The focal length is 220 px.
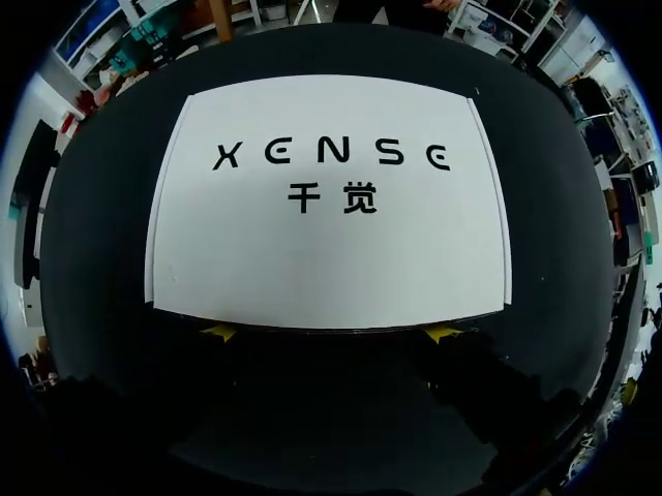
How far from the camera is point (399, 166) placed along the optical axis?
85mm

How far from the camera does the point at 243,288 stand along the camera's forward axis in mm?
73

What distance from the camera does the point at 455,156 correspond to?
8.9cm

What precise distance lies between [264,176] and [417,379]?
0.147 m

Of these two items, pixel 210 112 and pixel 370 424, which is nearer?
pixel 210 112

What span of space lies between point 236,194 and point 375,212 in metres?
0.055

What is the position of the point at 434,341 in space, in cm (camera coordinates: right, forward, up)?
(4.1, 7.5, -4.0)

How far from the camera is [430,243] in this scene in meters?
0.080

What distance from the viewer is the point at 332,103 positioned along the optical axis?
0.293ft

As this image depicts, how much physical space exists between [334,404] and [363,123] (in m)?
0.160

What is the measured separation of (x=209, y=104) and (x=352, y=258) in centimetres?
10.8

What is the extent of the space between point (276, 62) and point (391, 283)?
0.218 meters

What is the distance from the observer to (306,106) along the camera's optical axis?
0.088 metres

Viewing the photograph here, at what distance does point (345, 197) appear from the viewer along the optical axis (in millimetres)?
82

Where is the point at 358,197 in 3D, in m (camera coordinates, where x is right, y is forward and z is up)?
(0.010, 0.082, 0.017)

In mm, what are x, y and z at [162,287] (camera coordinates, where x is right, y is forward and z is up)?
(-71, 70, -19)

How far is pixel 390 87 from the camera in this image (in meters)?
0.093

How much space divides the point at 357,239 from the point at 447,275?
1.58 inches

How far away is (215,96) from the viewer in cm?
8.7

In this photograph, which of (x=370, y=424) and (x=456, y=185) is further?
(x=370, y=424)
